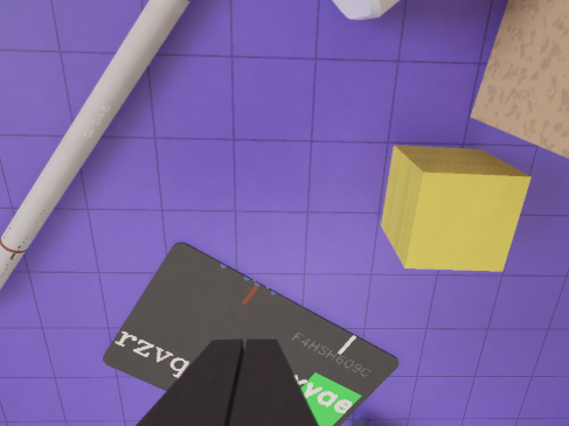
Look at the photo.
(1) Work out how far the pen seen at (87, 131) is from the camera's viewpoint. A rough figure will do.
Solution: 10 cm
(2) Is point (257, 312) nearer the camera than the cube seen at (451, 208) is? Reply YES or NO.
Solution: NO
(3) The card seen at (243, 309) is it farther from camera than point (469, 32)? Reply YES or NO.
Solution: YES
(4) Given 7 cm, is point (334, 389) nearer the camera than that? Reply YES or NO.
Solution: NO
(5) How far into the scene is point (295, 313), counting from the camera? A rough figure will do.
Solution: 13 cm
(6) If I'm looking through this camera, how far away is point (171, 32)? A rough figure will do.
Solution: 10 cm
